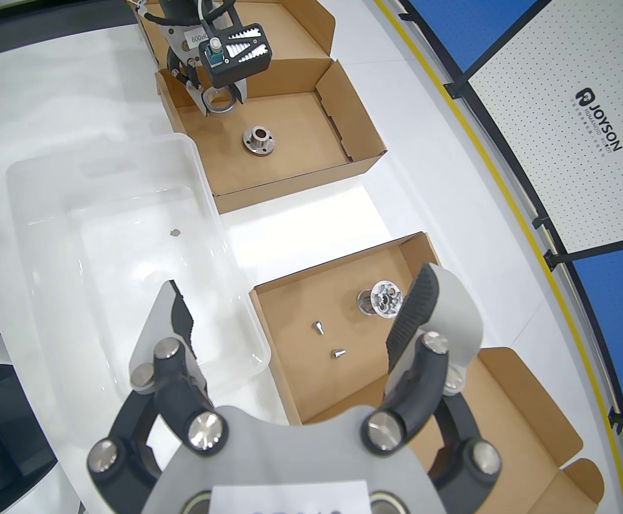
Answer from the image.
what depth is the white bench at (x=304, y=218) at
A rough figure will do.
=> 16 in
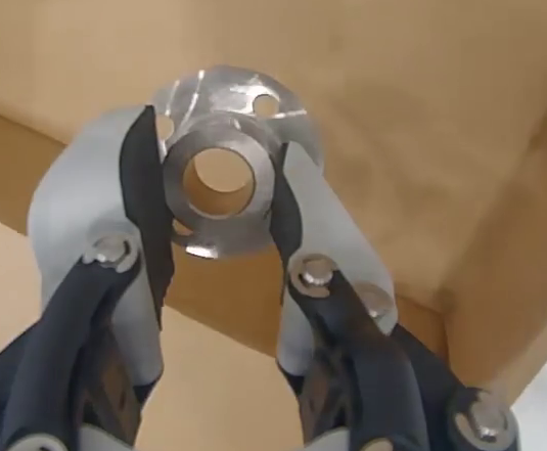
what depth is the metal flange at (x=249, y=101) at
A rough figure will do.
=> 5 in
